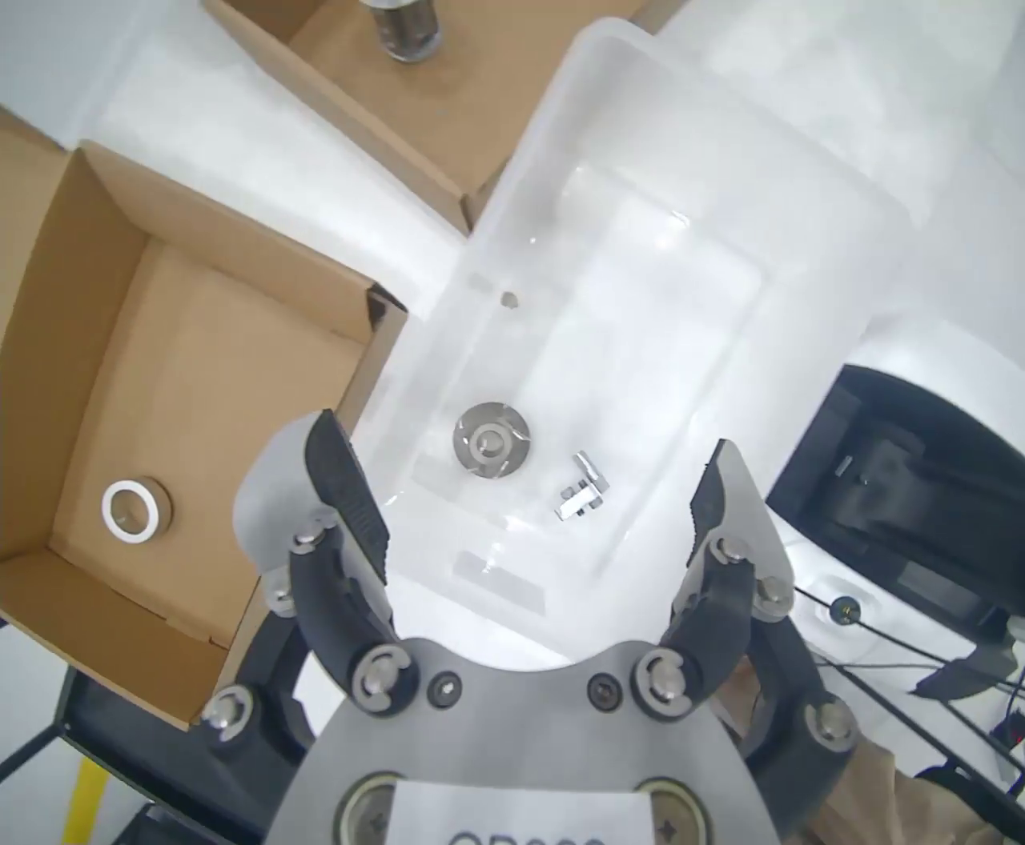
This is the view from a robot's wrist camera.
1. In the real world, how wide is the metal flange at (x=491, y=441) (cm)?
Somewhere near 5.5 centimeters.
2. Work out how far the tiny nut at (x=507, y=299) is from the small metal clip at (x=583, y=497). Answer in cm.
Around 15.3 centimeters, point to point.
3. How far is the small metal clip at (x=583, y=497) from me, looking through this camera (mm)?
It's roughly 277 millimeters from the lens.
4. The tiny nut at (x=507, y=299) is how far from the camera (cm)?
Approximately 27.8 centimeters.
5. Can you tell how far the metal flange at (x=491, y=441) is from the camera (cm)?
Close to 27.8 centimeters.
